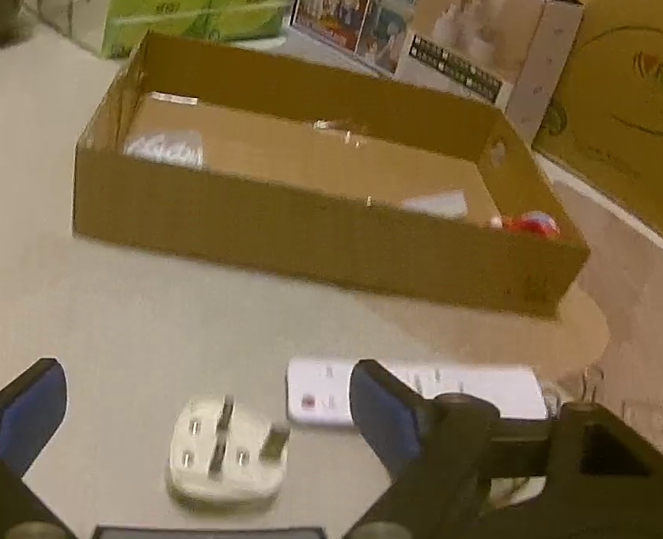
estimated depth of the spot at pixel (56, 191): 365 millimeters
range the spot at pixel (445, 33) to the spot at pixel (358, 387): 492 millimeters
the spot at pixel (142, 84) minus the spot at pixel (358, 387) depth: 331 millimeters
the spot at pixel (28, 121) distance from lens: 421 millimeters
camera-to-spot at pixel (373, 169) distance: 505 millimeters
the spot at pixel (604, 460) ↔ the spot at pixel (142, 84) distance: 480 millimeters
